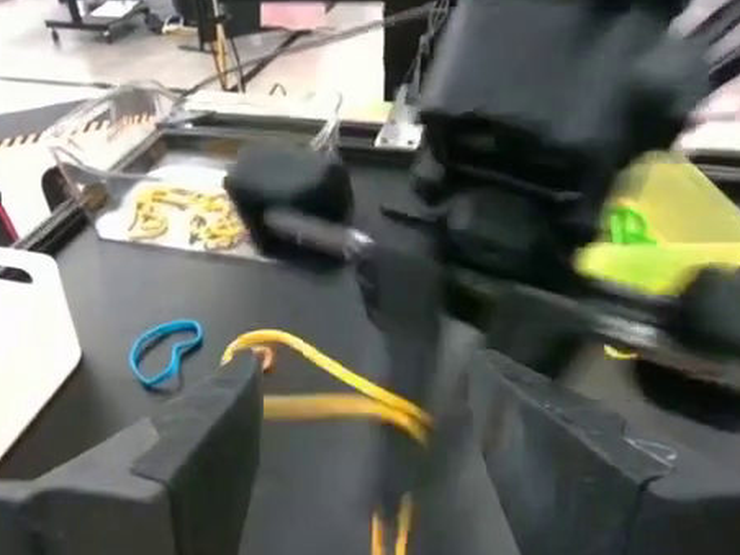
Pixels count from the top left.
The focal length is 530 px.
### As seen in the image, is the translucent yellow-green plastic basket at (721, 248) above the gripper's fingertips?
yes

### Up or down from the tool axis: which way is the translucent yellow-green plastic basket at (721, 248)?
down

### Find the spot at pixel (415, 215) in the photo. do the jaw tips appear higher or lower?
lower

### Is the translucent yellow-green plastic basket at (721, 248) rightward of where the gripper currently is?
yes

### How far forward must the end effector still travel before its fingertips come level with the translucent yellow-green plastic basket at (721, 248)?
26.4 cm

